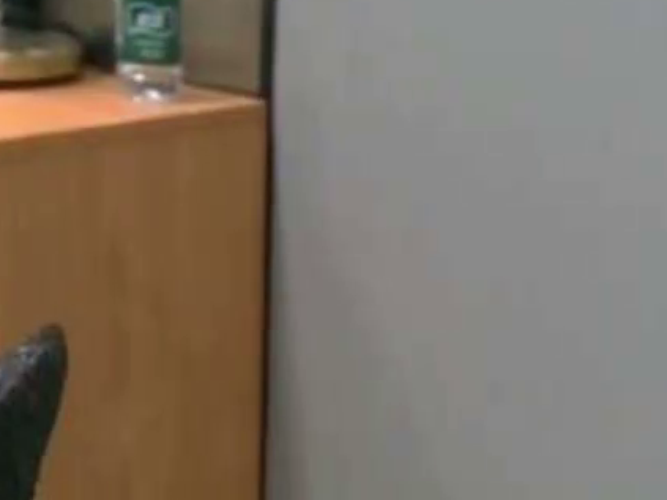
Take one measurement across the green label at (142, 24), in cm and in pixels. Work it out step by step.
True span ≈ 5.4 cm
Edges: (119, 24), (180, 24)
Apparent span = 180 − 119 = 61 px
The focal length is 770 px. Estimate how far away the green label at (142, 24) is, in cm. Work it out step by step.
Depth = focal length × true span ÷ apparent span = 770 × 5.4 ÷ 61 = 68.2 cm
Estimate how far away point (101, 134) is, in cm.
60.3
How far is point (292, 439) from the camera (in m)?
0.833
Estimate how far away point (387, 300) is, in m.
0.723
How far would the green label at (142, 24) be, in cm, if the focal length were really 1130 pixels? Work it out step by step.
Depth = focal length × true span ÷ apparent span = 1130 × 5.4 ÷ 61 = 100.0 cm
